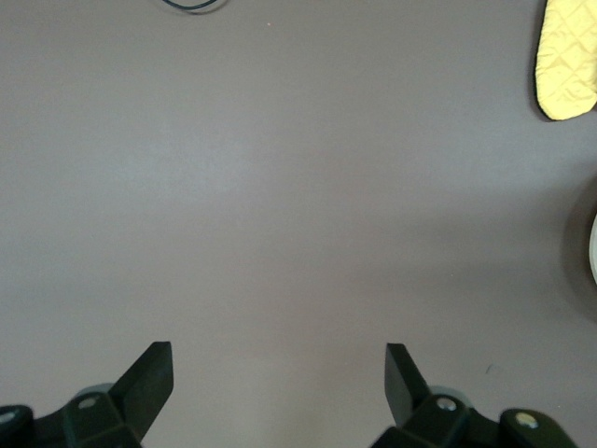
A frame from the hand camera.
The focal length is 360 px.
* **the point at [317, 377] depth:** 630mm.
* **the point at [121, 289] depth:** 628mm.
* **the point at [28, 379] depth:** 652mm.
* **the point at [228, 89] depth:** 585mm.
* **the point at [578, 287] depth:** 596mm.
